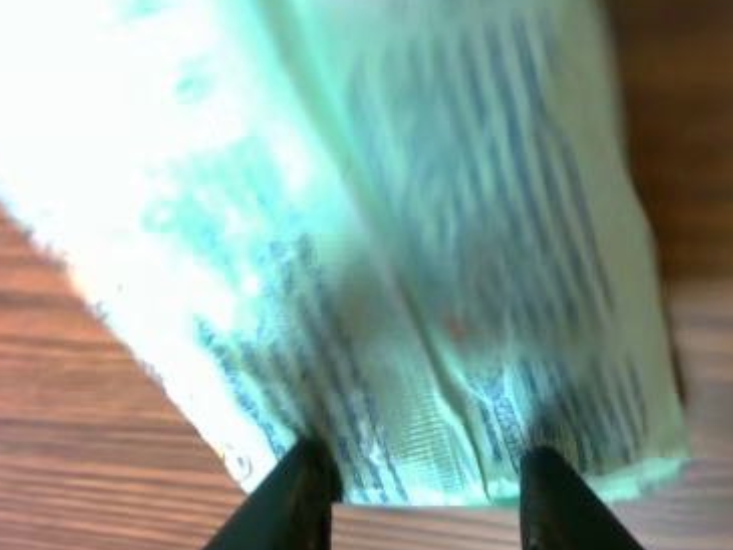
Relative to the camera, is the point at [123, 344] farther off than the point at [219, 265]? Yes or no?
yes
What depth does the camera see the point at [545, 35] at? Use centimetres.
8.3
Need the camera-distance difference: the point at [73, 392] minus the point at [91, 201]. Use centimetres.
3.5
Please determine how far apart the point at [19, 454] and the point at [73, 392] are. Use centimetres.
3.2
The point at [117, 107] and the point at [19, 454]: which of them is farther from the lens?
point at [19, 454]
Next, the distance between the point at [219, 265] and the point at [123, 344]. Use centimetres.
4.5
